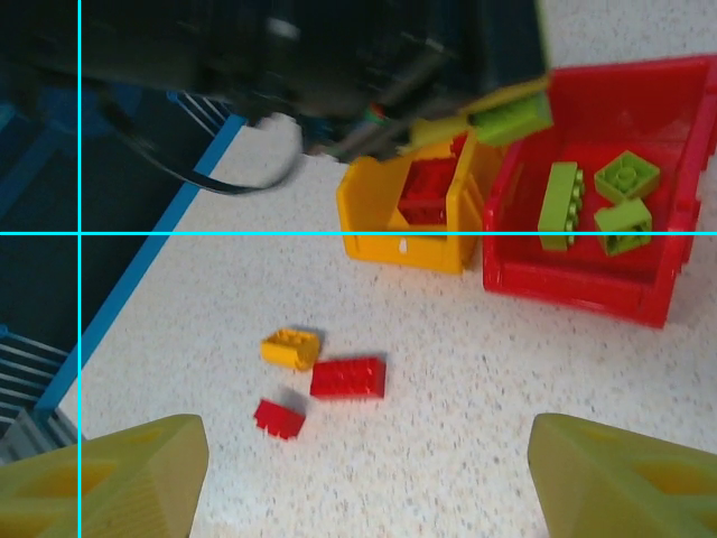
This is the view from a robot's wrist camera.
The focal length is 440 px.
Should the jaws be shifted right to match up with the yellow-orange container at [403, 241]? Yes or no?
Yes.
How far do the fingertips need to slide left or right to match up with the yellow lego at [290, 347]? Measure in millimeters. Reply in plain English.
The lateral shift required before the jaws line up with the yellow lego at [290, 347] is 65 mm to the left.
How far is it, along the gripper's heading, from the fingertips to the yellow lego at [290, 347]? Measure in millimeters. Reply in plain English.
Moving straight along its axis, the tool tip reaches the level of the yellow lego at [290, 347] after 256 mm.
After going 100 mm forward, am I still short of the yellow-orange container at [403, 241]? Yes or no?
Yes.
